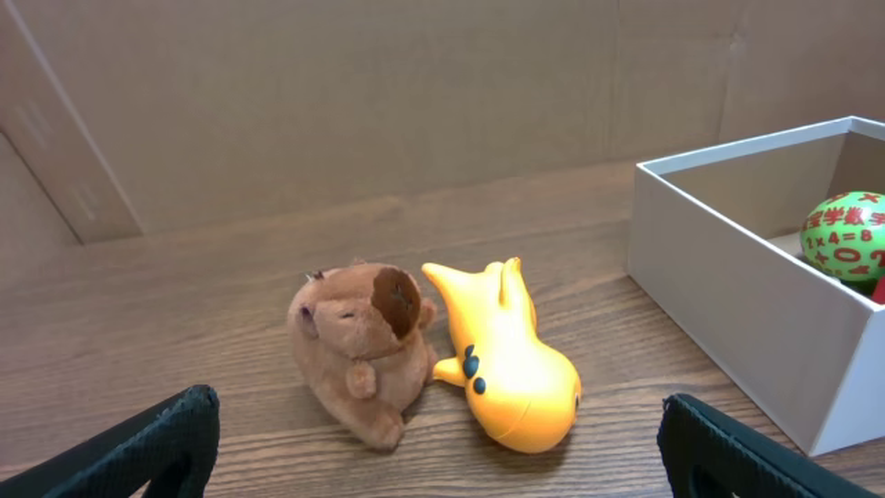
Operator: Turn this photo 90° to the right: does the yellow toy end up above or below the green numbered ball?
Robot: Above
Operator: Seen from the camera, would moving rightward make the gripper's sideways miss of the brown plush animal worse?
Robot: Yes
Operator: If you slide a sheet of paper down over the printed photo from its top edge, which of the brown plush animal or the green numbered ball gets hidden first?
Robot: The green numbered ball
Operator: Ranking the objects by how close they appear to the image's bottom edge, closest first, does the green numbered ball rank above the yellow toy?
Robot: No
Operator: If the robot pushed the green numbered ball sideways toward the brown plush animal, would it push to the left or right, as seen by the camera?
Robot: Left
